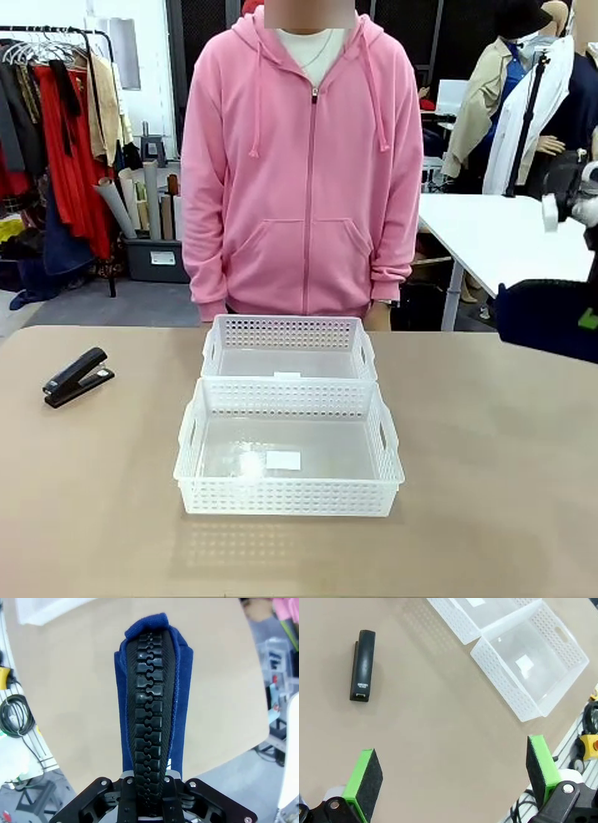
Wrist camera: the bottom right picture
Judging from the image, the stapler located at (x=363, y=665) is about 12.1 centimeters long.
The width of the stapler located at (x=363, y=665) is 3.1 centimeters.
